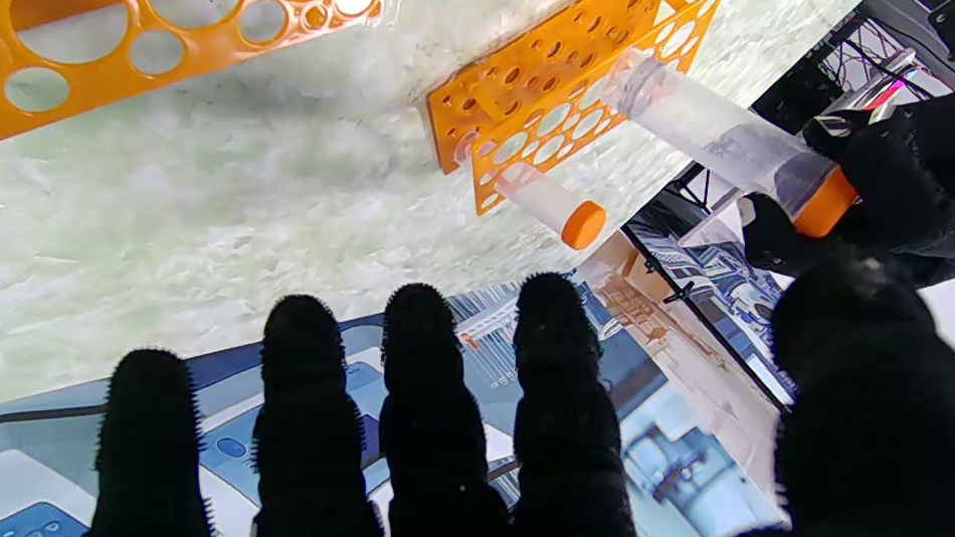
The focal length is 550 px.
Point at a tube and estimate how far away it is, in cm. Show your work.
Location: (721, 130)
Edges: (617, 64), (844, 214)
Size in pixels = √((844 - 617)² + (214 - 64)²) = 272 px
Actual size ≈ 11.8 cm
Distance from the camera = focal length · actual size / size in pixels = 550 · 11.8 / 272 = 23.9 cm
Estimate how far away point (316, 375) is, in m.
0.107
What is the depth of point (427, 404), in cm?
11.2
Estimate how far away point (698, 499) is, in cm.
112.9
